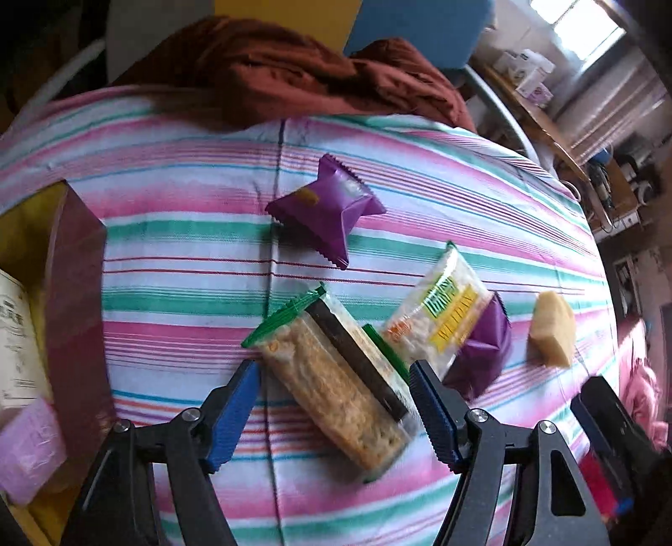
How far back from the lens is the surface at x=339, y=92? About 18.7 centimetres from the camera.
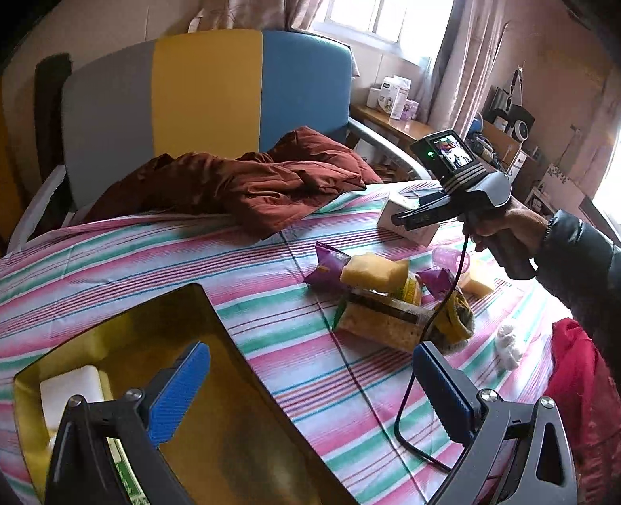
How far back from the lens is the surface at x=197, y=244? About 30.1 centimetres from the camera.
